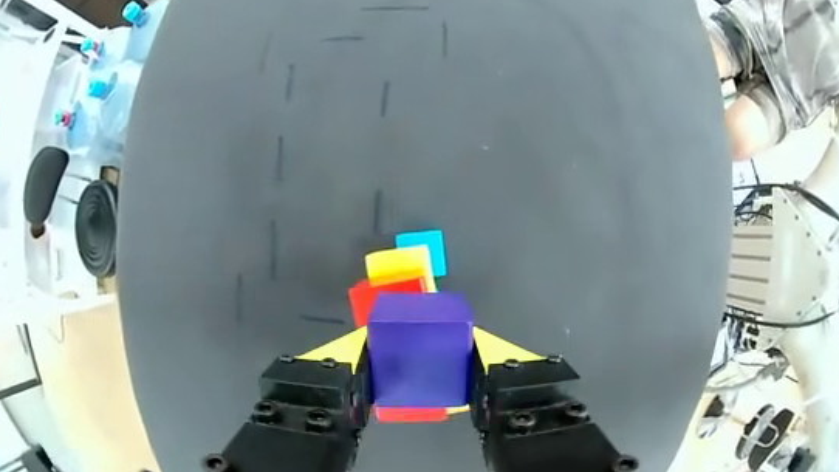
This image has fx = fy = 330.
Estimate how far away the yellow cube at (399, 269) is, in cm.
15.7
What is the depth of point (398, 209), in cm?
24.2
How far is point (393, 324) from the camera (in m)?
0.095
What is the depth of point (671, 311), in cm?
23.2
